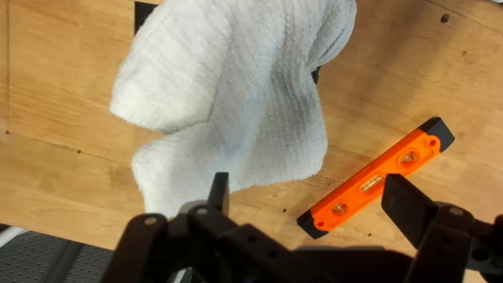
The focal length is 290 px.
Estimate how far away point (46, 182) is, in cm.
38.9
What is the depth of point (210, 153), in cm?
19.3
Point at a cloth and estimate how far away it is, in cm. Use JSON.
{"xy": [252, 98], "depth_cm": 17.4}
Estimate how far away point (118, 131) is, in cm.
36.3
